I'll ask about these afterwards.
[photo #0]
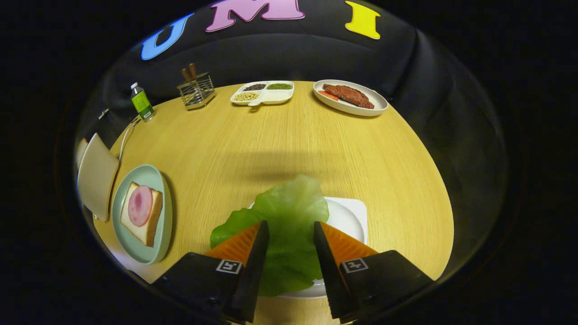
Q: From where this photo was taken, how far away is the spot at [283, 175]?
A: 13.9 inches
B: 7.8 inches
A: B: 7.8 inches
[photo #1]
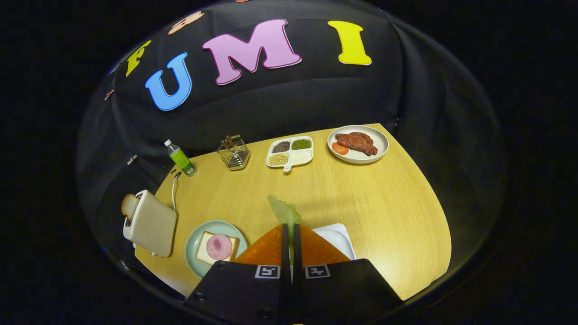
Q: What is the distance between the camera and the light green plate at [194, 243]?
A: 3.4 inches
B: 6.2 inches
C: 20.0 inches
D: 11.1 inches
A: D: 11.1 inches
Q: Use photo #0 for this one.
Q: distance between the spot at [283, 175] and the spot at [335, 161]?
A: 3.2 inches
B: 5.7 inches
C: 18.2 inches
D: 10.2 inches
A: A: 3.2 inches
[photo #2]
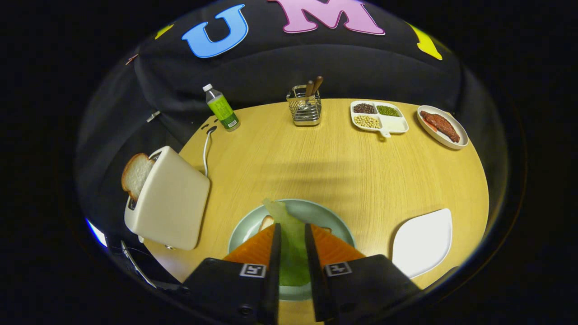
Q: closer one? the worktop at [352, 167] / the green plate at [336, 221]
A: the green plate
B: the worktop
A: A: the green plate
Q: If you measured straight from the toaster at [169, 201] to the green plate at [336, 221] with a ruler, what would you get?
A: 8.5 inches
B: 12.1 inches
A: B: 12.1 inches
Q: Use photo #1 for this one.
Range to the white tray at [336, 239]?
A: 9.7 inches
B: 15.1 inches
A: A: 9.7 inches
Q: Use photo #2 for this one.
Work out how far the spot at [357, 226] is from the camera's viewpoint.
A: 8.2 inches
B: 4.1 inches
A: A: 8.2 inches
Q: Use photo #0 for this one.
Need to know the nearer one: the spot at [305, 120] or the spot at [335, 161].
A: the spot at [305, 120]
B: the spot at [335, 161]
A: B: the spot at [335, 161]
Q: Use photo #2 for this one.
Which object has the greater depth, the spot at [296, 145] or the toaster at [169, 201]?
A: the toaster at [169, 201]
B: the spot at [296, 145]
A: B: the spot at [296, 145]
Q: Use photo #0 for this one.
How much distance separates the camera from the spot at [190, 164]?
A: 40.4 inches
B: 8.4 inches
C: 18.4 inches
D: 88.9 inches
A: B: 8.4 inches
